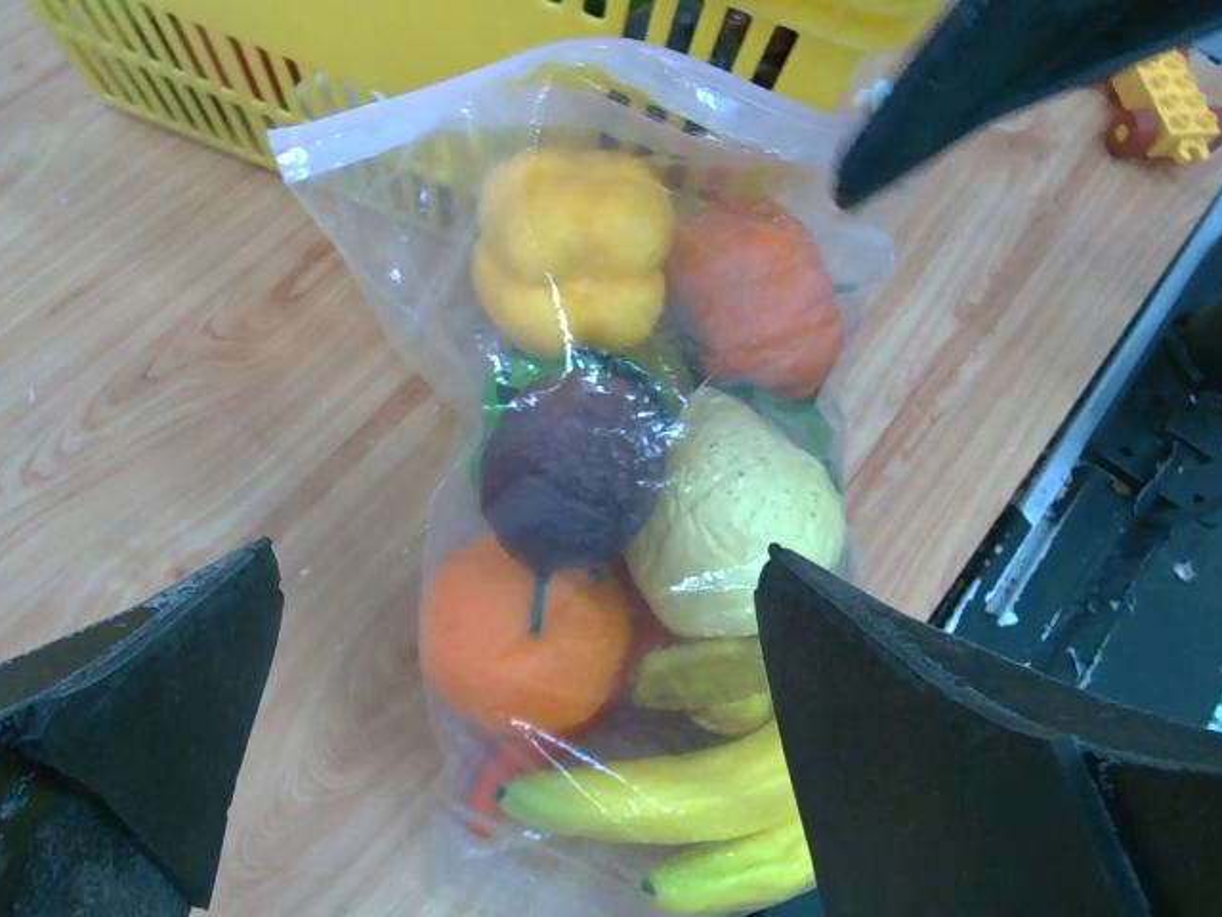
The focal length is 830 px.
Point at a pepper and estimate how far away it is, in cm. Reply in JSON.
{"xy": [575, 209], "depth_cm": 26.5}
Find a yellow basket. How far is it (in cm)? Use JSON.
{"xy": [222, 67], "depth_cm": 39.9}
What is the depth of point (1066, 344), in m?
0.46
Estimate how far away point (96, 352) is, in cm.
43.0
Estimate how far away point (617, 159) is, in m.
0.27
